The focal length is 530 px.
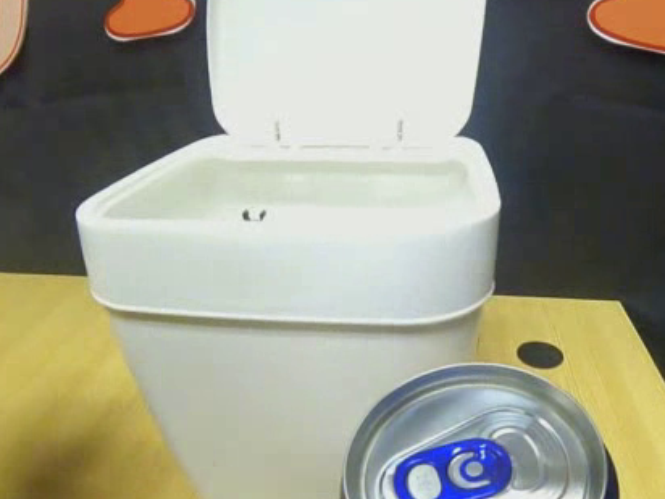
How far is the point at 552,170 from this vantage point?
1.720ft

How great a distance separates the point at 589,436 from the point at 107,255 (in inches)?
7.37

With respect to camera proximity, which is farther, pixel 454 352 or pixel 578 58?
pixel 578 58

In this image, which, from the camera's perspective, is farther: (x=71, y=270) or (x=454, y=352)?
(x=71, y=270)

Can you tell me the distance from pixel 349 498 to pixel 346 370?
0.104 meters

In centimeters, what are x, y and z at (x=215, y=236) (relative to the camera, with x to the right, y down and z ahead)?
(-4.3, -0.6, 18.5)

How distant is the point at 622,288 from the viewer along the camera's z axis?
59.6 cm

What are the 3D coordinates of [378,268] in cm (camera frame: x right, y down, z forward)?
(1.6, 0.8, 17.8)

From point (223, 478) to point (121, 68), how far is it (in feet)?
1.683

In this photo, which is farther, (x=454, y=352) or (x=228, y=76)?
(x=228, y=76)

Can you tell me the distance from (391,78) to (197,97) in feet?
0.963

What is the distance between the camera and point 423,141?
1.180 feet

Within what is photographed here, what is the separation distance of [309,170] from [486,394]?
294mm

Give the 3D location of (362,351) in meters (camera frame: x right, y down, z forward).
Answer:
(0.011, 0.044, 0.196)

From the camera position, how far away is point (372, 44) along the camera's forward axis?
1.089 feet

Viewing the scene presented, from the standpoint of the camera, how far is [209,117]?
568 millimetres

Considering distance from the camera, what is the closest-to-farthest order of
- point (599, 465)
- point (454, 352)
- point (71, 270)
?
point (599, 465)
point (454, 352)
point (71, 270)

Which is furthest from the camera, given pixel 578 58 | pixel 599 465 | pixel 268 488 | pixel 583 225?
pixel 583 225

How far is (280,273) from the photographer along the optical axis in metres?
0.185

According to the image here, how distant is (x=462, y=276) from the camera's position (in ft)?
0.598

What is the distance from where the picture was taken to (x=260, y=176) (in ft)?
1.250

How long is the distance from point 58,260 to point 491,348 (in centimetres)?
68.7

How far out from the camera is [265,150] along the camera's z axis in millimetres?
374
